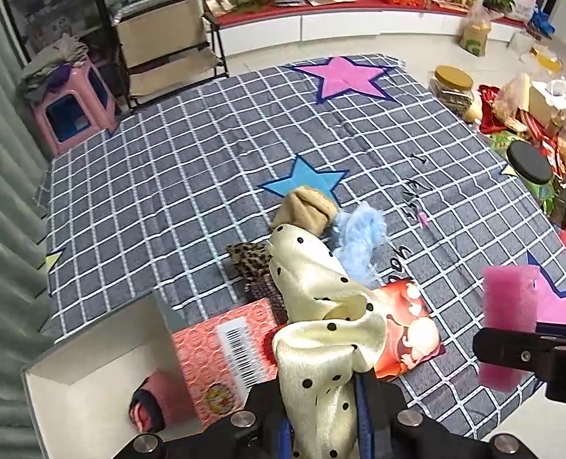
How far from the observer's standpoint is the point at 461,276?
0.386 metres

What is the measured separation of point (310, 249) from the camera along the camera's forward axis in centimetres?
11.5

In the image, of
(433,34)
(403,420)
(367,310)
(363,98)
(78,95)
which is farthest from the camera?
(433,34)

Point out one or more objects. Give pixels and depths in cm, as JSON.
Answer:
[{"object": "picture card", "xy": [406, 333], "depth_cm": 28.9}, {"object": "white open box", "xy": [86, 375], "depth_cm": 33.3}, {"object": "pink stool", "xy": [73, 108], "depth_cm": 119.3}]

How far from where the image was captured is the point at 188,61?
132.3 cm

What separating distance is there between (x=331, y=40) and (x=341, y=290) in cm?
212.6

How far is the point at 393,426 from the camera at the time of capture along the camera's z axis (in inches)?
2.62

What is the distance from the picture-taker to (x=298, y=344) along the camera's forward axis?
9.0cm

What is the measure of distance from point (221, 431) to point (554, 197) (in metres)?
0.885

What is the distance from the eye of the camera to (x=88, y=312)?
0.383m

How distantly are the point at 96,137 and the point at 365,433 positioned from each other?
0.693m

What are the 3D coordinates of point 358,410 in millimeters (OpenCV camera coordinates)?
(21, 51, 78)

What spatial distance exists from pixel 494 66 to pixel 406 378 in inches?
101.37

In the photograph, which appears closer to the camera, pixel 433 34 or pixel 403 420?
pixel 403 420

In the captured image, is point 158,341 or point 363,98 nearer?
point 158,341

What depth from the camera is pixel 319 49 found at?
1.770 meters

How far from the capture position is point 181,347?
214 millimetres

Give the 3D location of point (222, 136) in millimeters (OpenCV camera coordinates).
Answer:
(-108, -164, 544)
